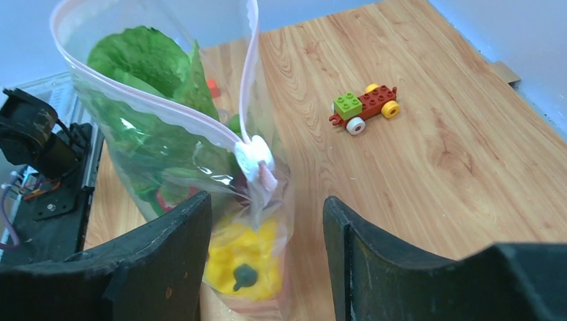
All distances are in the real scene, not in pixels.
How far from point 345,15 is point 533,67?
371 millimetres

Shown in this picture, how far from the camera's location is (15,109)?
43.3cm

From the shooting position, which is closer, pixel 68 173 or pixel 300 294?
pixel 300 294

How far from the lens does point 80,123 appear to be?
2.022ft

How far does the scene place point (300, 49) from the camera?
64.9 cm

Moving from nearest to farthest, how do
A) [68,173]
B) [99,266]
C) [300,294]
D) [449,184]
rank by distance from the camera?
1. [99,266]
2. [300,294]
3. [449,184]
4. [68,173]

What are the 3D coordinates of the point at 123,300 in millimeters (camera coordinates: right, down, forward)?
(-35, 30, 66)

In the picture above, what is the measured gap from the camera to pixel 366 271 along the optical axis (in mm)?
74

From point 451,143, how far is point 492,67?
0.190 m

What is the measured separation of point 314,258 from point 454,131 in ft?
0.946

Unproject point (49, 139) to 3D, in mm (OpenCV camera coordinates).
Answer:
(-373, -34, 487)

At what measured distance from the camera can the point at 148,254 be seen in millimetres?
79

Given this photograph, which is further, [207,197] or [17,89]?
[17,89]

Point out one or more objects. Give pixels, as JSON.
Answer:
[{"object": "white slider", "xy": [254, 159]}, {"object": "yellow pepper", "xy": [247, 262]}]

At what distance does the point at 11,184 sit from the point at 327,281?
22.51 inches

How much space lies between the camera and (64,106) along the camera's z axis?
659 mm

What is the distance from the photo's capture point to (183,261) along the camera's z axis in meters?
0.104

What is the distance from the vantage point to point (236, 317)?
1.209 feet
